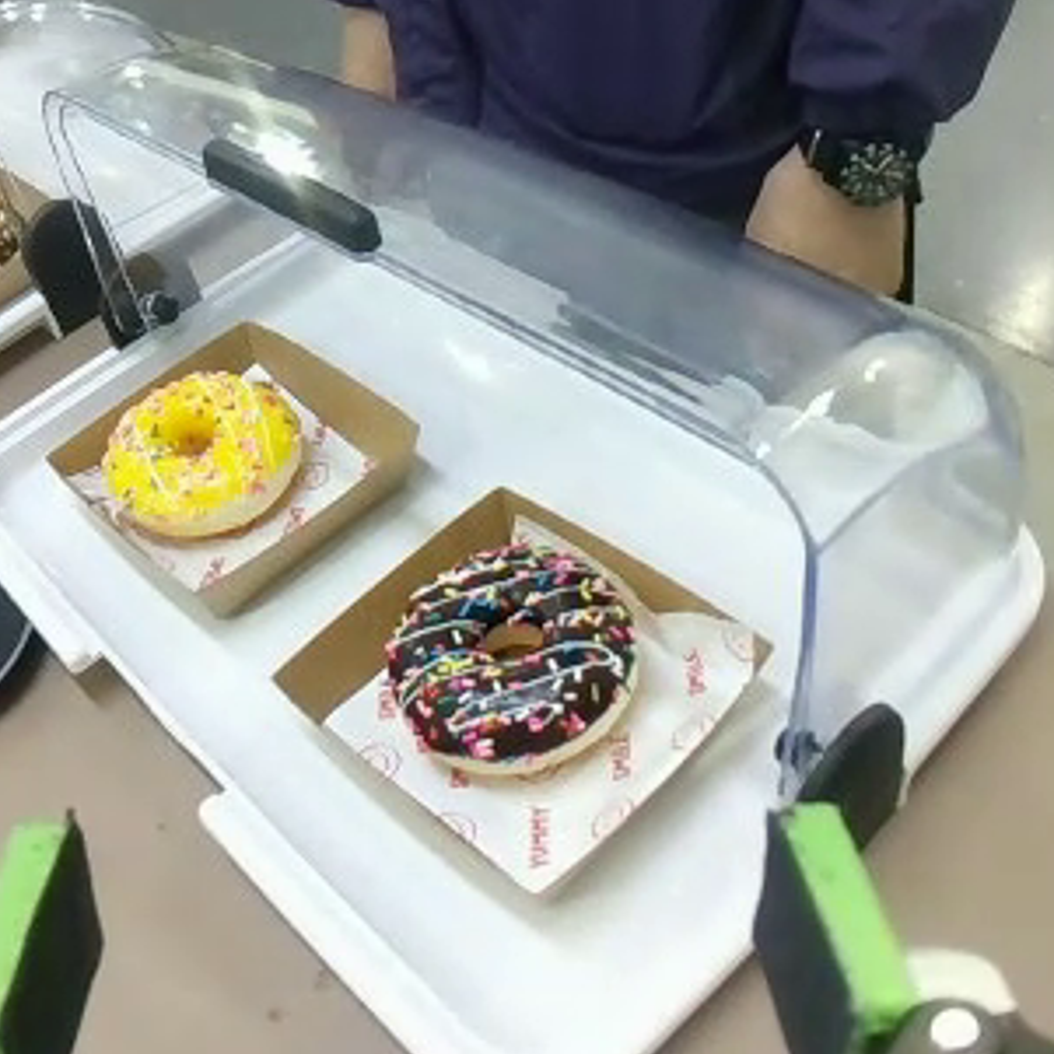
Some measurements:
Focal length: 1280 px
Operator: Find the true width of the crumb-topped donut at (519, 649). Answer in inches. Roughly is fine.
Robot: 4 in
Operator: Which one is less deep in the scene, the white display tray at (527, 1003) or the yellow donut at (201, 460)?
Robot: the white display tray
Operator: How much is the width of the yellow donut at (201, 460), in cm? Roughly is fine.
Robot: 9 cm
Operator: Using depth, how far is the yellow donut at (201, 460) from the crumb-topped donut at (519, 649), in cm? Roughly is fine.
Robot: 18 cm
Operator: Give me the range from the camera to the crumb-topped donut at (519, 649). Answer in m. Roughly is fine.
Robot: 0.46 m
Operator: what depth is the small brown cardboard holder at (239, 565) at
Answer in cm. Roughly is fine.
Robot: 54 cm
